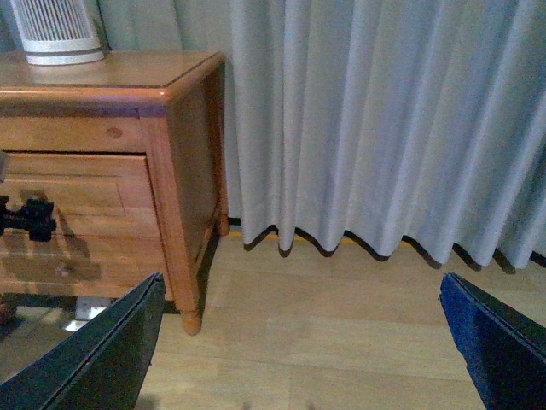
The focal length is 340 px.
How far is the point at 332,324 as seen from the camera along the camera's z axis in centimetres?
75.3

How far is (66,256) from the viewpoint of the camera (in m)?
0.579

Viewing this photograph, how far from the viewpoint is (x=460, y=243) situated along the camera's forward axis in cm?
91.2

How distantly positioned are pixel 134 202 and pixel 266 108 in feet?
1.303

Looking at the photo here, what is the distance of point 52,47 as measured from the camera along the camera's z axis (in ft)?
1.972

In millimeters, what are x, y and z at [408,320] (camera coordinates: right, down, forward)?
(306, 253, 766)

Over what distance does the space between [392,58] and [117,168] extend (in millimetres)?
564

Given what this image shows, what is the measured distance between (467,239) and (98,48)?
977 millimetres

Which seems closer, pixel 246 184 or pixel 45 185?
pixel 45 185

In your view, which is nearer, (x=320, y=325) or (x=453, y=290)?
(x=453, y=290)

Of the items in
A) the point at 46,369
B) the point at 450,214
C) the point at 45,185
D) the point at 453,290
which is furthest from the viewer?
the point at 450,214

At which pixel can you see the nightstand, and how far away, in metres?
(183, 154), 0.542 metres

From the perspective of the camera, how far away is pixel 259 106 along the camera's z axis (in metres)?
0.766

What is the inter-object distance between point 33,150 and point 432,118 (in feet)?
2.386

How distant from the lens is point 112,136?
0.467m

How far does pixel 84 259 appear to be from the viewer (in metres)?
0.583

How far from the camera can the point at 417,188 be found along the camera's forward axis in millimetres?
843

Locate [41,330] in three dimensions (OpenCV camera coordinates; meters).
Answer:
(-0.498, 0.260, 0.722)
